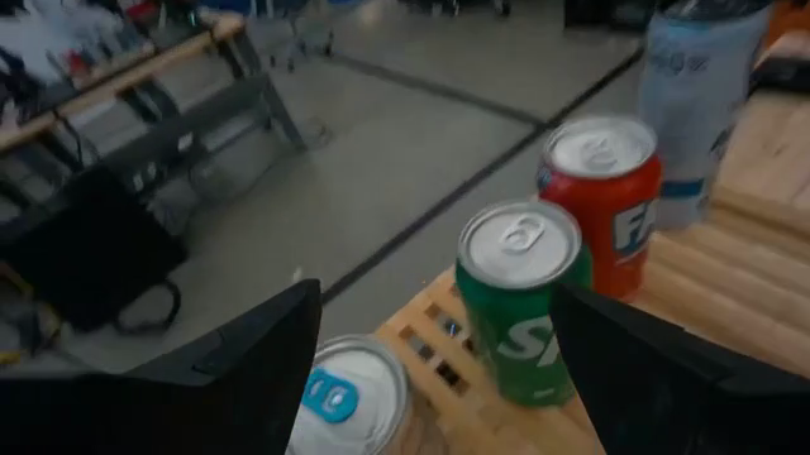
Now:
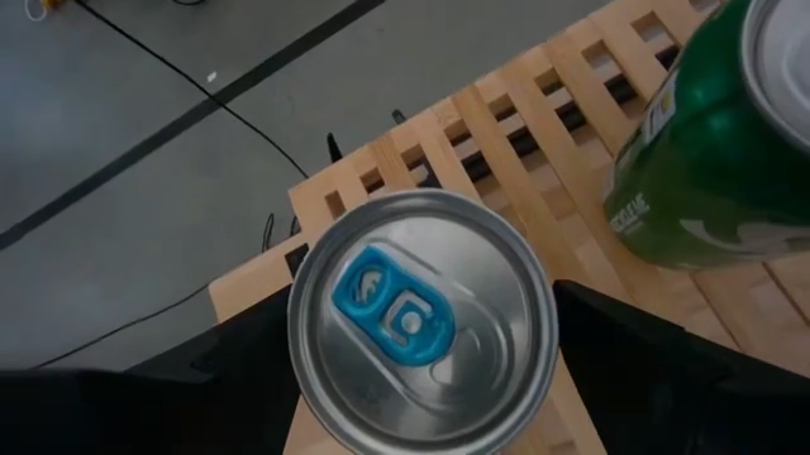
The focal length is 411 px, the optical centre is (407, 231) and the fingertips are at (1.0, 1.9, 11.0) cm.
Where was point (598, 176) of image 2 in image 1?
[486, 370]
